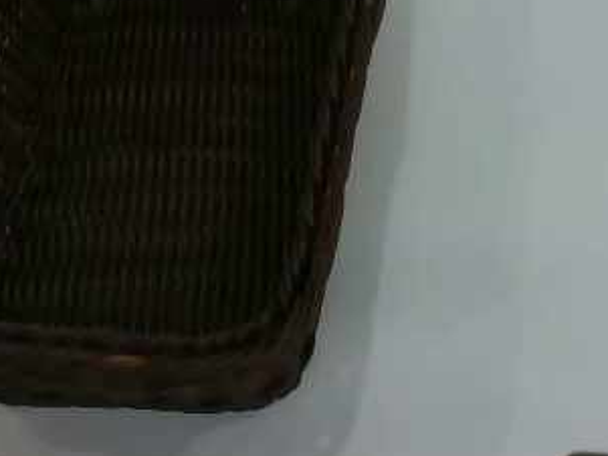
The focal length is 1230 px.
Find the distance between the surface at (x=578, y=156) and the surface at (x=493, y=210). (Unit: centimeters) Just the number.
5.3
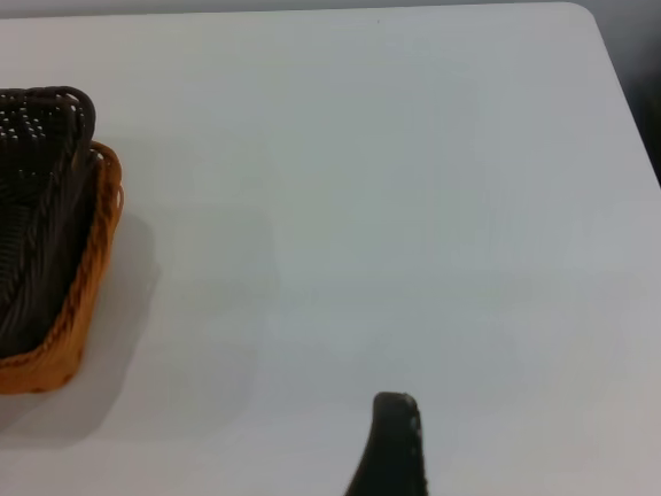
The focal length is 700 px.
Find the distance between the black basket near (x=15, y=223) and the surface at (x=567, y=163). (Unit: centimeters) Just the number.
48.0
